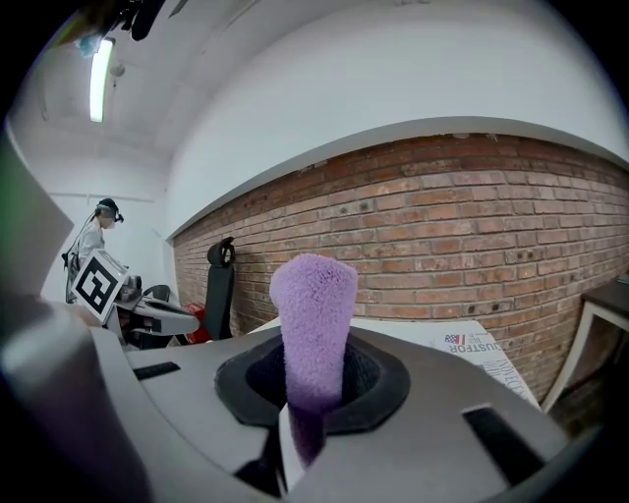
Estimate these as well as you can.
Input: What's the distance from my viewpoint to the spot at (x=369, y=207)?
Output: 0.550 metres
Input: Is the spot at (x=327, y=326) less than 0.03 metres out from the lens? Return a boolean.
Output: false
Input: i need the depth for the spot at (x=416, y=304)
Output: 0.470 metres
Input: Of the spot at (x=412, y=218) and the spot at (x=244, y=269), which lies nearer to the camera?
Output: the spot at (x=412, y=218)
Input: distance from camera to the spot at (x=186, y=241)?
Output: 1.605 metres
